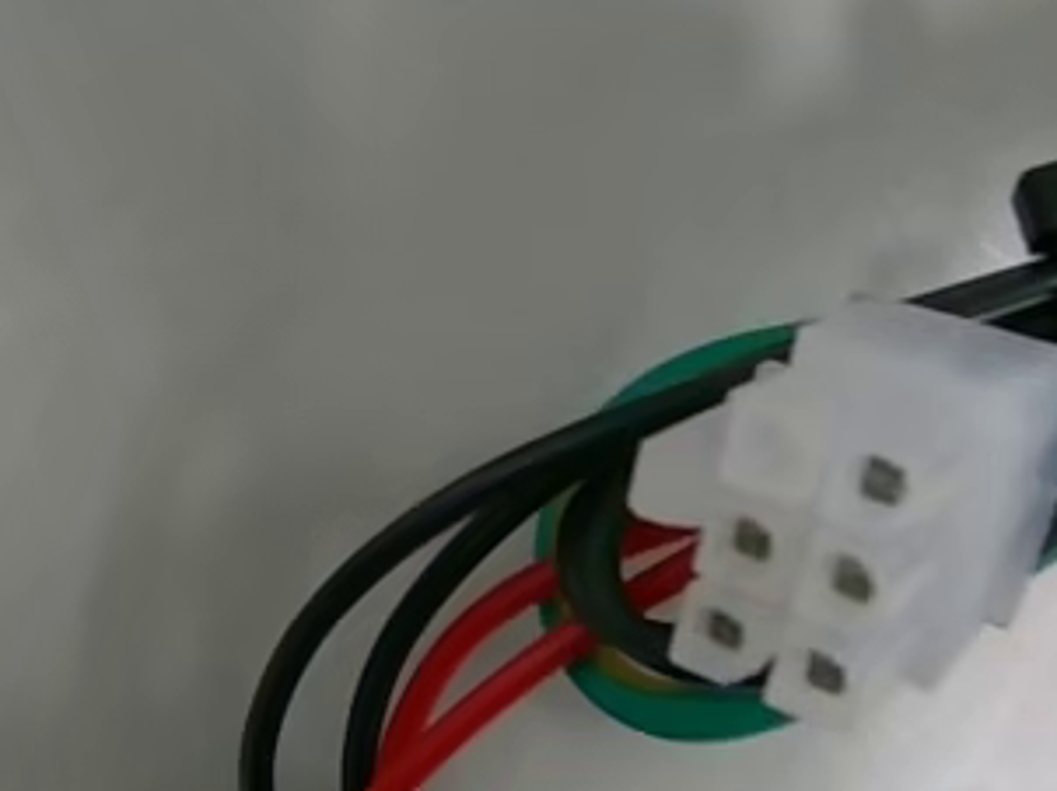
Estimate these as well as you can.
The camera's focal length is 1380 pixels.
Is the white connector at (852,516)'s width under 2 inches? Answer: Yes
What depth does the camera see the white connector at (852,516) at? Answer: About 68 millimetres
